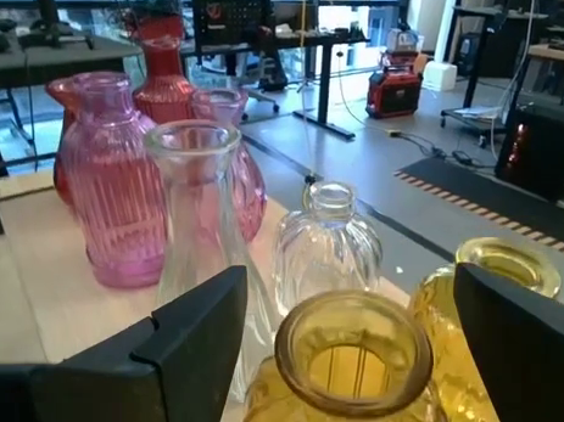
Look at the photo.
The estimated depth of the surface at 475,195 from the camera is 2.38 metres.
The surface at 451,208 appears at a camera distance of 2.25 metres.
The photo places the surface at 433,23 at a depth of 4.19 metres.
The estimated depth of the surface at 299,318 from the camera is 0.10 metres.
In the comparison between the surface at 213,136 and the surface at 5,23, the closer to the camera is the surface at 213,136.
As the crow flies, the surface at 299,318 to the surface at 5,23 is 1.25 metres.
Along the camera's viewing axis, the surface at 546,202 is 2.30 metres out.
